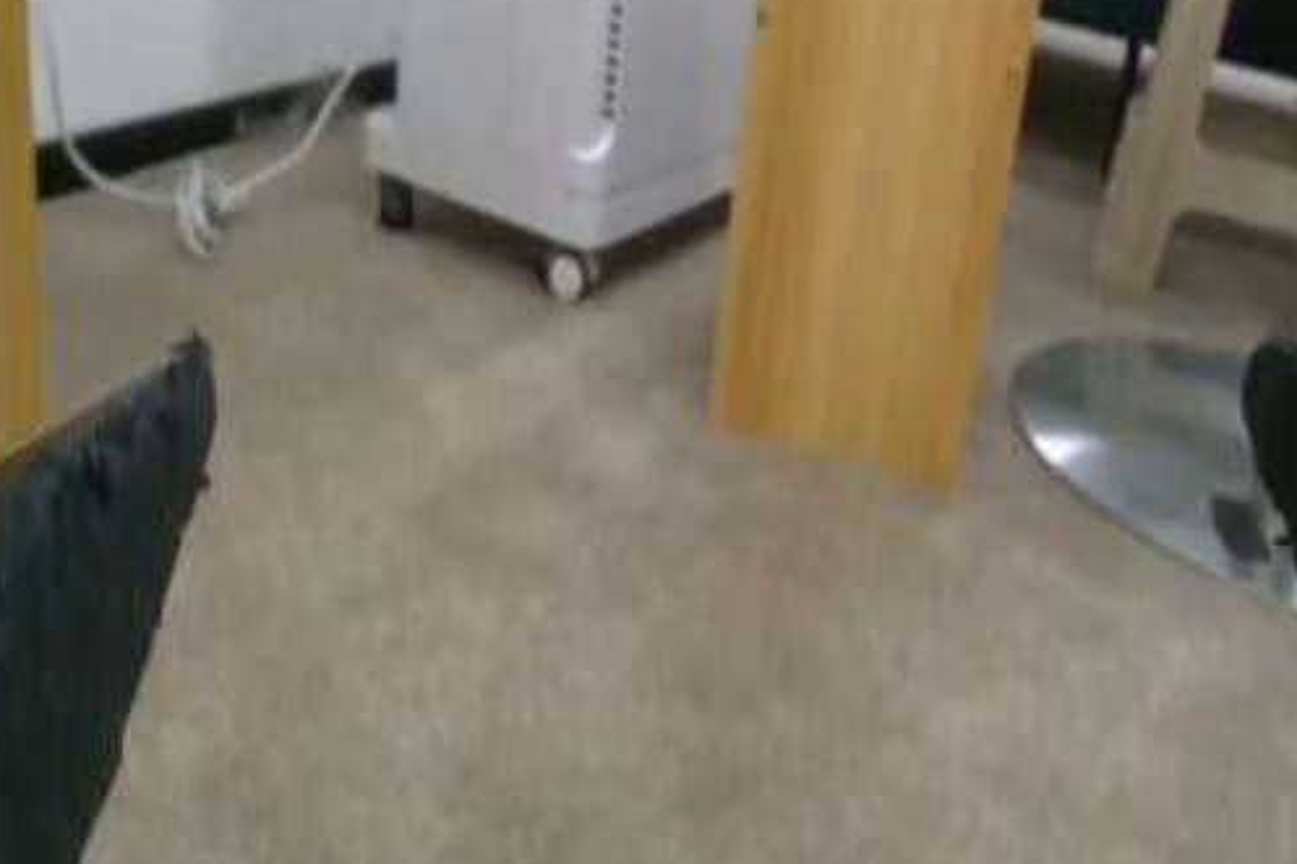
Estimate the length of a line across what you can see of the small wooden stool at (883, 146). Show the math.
Actual size: about 22.9 cm
Opposite edges: (748, 126), (1011, 166)
Size in pixels = sqrt((1011 - 748)^2 + (166 - 126)^2) = 266 px
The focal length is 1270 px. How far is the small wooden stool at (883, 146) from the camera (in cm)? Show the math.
Depth = focal length * actual size / size in pixels = 1270 * 22.9 / 266 = 109.3 cm
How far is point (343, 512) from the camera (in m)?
0.98
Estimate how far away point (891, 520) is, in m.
1.09
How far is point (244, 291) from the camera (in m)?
1.30
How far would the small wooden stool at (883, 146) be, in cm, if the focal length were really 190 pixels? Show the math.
Depth = focal length * actual size / size in pixels = 190 * 22.9 / 266 = 16.4 cm
